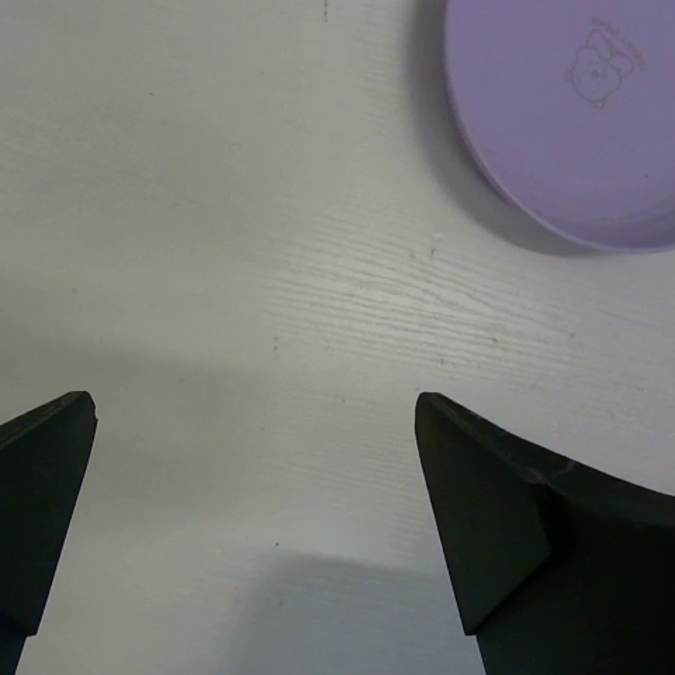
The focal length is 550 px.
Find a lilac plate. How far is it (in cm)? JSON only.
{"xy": [591, 104], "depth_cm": 28.6}
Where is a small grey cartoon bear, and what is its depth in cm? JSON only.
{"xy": [599, 69], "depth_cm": 28.5}
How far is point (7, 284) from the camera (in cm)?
25.6
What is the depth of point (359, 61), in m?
0.27
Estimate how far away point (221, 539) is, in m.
0.28
